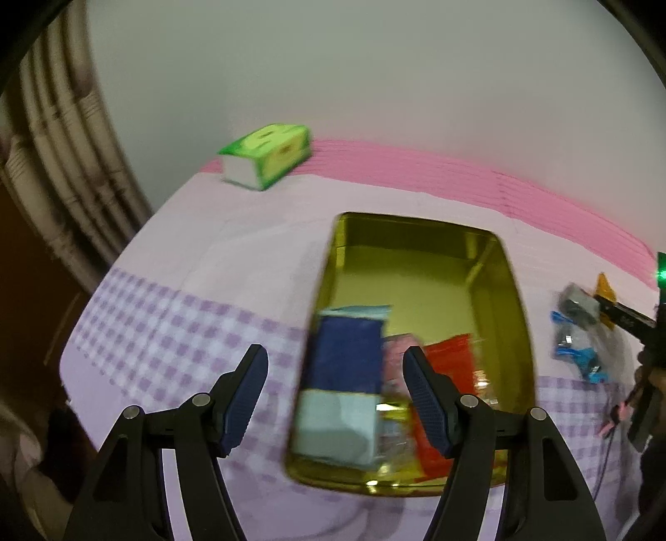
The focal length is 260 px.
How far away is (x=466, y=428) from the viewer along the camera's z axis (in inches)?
2.39

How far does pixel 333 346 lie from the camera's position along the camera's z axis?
18.1cm

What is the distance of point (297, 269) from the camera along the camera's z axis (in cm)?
26.9

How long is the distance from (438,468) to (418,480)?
0.017 m

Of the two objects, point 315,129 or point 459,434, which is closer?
point 459,434

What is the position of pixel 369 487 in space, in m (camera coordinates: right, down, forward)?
(0.023, 0.133, 0.125)

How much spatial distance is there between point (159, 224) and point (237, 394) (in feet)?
1.261

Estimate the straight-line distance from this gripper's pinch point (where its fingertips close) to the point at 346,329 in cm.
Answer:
5.9

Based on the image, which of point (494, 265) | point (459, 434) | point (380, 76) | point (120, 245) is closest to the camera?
point (459, 434)

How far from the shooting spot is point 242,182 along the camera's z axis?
37.0 cm

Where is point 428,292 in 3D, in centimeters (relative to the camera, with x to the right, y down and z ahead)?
(9.4, 1.1, 24.4)

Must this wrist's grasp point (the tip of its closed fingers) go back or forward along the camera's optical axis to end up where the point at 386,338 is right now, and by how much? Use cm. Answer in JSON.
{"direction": "forward", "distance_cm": 5.9}

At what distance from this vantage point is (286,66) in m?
0.350

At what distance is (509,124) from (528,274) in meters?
0.287

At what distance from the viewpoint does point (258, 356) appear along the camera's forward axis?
0.333 feet

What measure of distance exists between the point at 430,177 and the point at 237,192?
311 millimetres

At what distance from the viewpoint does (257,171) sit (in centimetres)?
33.9

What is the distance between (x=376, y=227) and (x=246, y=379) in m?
0.207

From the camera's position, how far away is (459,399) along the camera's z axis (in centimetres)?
7.2

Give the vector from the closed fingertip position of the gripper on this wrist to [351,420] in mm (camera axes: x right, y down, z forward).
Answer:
(12, 55, 18)

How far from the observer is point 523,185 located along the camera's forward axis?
37.1cm

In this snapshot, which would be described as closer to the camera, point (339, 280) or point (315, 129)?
point (339, 280)

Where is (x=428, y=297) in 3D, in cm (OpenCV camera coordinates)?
(9.3, 1.5, 24.1)

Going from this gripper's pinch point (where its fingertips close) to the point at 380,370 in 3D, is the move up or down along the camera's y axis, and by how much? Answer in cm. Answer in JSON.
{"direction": "down", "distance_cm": 2.7}

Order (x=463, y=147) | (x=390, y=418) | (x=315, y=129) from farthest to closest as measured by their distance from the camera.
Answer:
1. (x=315, y=129)
2. (x=463, y=147)
3. (x=390, y=418)

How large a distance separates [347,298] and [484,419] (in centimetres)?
18.7

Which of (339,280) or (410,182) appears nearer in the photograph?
(339,280)
